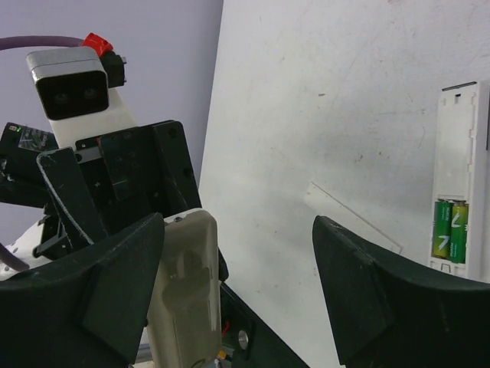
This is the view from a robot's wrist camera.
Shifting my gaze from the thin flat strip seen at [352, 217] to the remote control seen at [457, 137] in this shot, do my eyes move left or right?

right

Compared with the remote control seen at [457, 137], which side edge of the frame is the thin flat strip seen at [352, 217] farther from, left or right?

right

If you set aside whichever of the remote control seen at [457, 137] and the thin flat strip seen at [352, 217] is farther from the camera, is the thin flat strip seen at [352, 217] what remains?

no

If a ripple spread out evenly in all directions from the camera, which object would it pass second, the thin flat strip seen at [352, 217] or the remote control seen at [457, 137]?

the thin flat strip

